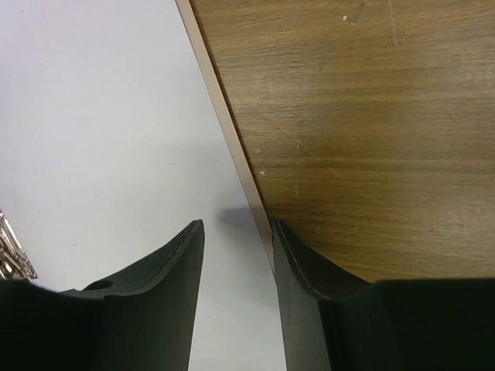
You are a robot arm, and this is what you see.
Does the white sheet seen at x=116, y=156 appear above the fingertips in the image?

Yes.

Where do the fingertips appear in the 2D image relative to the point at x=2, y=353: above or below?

In the 2D image, the fingertips are above the point at x=2, y=353.

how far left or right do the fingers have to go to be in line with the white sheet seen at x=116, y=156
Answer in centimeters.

Probably 7.1cm left.

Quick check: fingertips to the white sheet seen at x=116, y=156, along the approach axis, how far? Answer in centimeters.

4.6cm along the approach axis.

